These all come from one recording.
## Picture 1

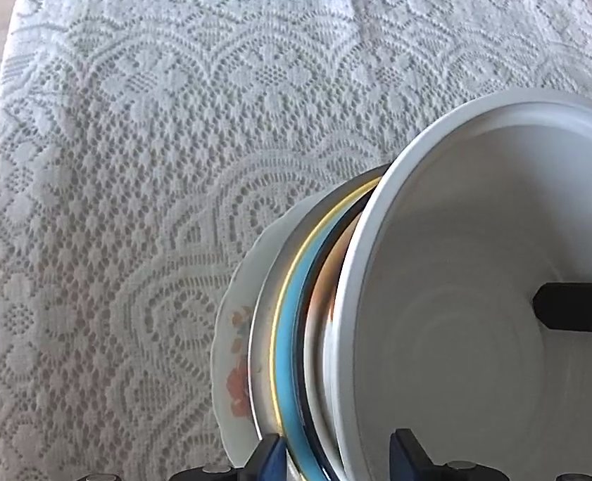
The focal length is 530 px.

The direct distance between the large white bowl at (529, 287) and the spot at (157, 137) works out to 21.2 centimetres.
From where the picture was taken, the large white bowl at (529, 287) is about 16.7 centimetres away.
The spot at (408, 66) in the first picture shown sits 32.8 centimetres from the camera.
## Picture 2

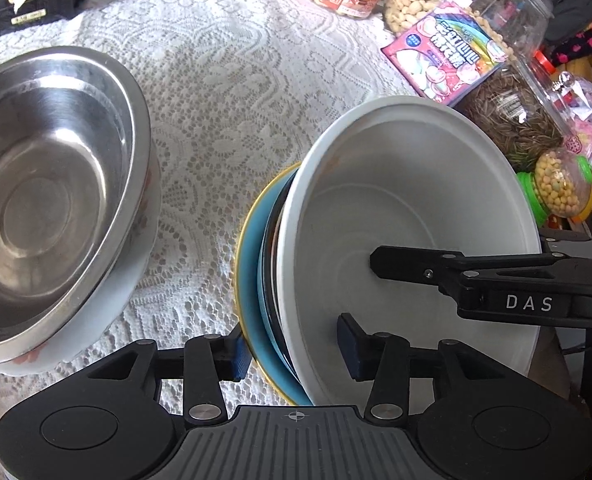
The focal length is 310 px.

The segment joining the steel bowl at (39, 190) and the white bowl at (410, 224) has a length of 22.6 centimetres.
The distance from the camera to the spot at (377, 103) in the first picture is 31.4 centimetres.
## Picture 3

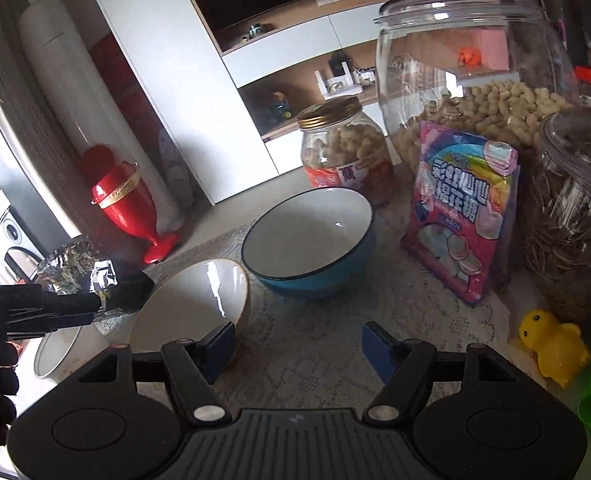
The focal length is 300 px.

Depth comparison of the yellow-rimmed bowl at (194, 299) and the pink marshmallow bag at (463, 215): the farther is the yellow-rimmed bowl.
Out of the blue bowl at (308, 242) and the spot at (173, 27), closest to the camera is the blue bowl at (308, 242).
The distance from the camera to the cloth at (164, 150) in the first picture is 28.6 centimetres.
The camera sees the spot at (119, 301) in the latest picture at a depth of 41.3 centimetres.
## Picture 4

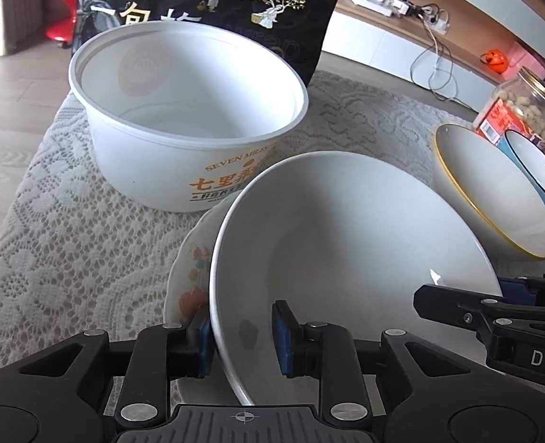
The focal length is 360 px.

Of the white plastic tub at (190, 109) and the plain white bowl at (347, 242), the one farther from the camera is the white plastic tub.
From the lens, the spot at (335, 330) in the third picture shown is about 27.0 centimetres away.
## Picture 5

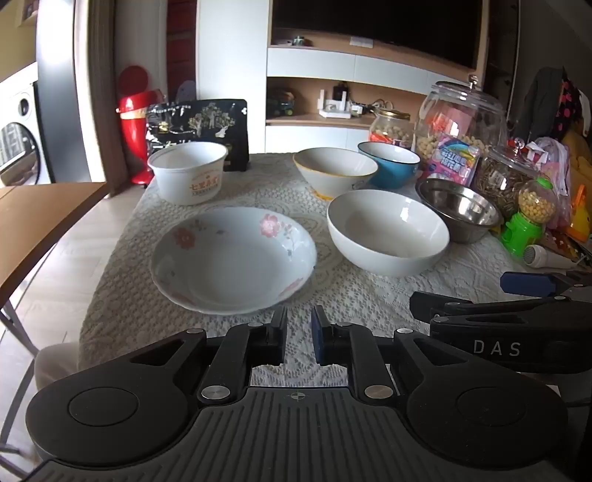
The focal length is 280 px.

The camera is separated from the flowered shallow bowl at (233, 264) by 33.9 centimetres.
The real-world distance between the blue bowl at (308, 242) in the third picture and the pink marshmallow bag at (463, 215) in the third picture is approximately 17.5 centimetres.
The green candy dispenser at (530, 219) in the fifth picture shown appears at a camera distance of 37.1 centimetres.
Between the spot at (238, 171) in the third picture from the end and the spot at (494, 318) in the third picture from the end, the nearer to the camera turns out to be the spot at (494, 318) in the third picture from the end.
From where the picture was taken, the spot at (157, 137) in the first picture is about 28.7 centimetres away.
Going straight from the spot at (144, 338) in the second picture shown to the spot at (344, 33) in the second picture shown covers 42.3 centimetres.
